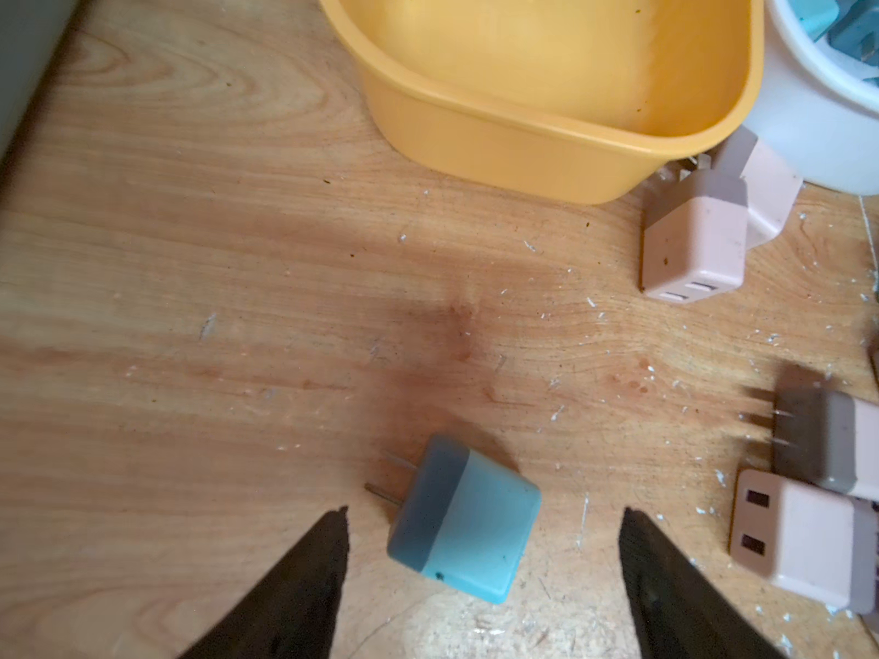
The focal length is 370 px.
In the pointing direction, the distance still to close between the jaws and the blue plug is 1.9 centimetres.
I need to move sideways to line up with the blue plug, and the move is 0.5 centimetres left.
